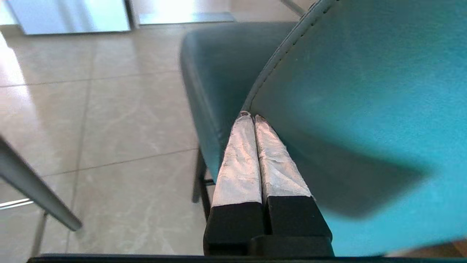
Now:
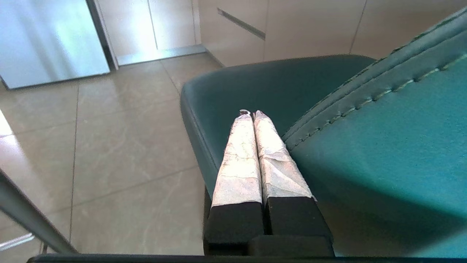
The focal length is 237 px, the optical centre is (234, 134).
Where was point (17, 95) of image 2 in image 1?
[34, 43]
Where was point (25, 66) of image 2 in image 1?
[42, 12]
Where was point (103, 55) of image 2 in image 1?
[124, 11]
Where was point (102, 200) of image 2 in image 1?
[108, 169]
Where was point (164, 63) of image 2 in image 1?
[188, 28]
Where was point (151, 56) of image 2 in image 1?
[174, 18]
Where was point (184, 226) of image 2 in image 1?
[189, 209]
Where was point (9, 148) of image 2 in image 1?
[20, 98]
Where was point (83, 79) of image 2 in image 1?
[101, 34]
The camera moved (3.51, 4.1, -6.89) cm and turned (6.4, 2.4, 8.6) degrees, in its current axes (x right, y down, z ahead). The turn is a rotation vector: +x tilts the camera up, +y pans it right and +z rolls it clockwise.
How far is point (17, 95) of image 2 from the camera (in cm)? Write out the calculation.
Same point in image 1: (34, 43)
Lens distortion: small
Corrected for the turn = (34, 43) rotated by (-6.4, -2.4, -8.6) degrees = (13, 101)
Parallax in y = 101 - 95 = 6 px, too small to triangulate
Depth ~ 144.9 cm
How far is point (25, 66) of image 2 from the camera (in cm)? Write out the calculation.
Same point in image 1: (42, 12)
Lens distortion: small
Corrected for the turn = (42, 12) rotated by (-6.4, -2.4, -8.6) degrees = (20, 70)
Parallax in x = 20 - 25 = -5 px, too small to triangulate
Depth ~ 145.3 cm
